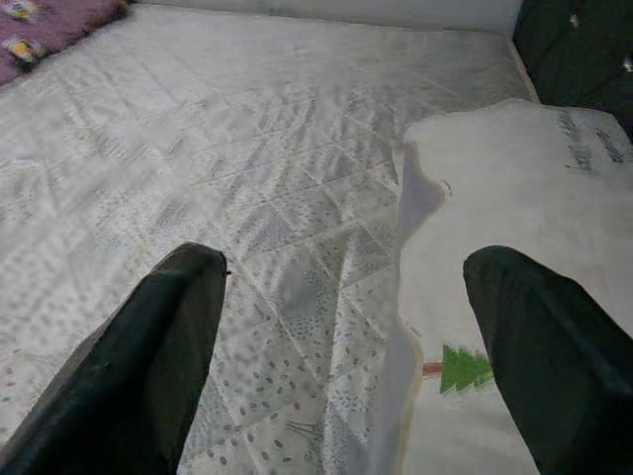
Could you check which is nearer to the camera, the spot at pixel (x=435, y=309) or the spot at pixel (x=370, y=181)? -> Should be the spot at pixel (x=435, y=309).
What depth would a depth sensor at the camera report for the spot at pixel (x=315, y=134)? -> 779 mm, roughly.
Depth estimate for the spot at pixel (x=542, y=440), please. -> Roughly 75 mm from the viewpoint.
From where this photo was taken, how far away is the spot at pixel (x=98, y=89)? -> That's 905 mm.
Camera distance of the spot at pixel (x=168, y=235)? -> Looks like 576 mm.
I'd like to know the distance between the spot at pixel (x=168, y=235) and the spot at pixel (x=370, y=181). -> Approximately 331 mm.
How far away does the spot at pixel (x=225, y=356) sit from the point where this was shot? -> It's 443 mm away.
